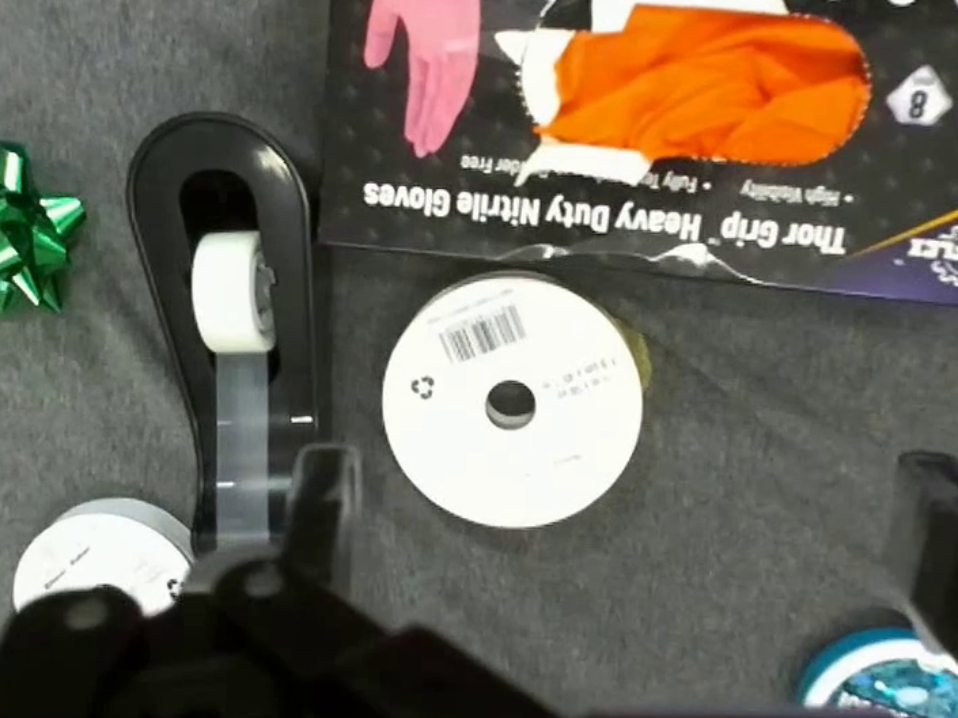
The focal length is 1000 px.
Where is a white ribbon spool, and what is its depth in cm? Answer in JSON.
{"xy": [512, 460], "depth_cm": 39.2}
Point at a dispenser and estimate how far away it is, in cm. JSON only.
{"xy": [295, 329], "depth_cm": 35.3}
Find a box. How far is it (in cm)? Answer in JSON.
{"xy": [730, 215], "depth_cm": 32.3}
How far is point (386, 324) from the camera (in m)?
0.401
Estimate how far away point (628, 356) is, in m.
0.377
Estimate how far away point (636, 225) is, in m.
0.327
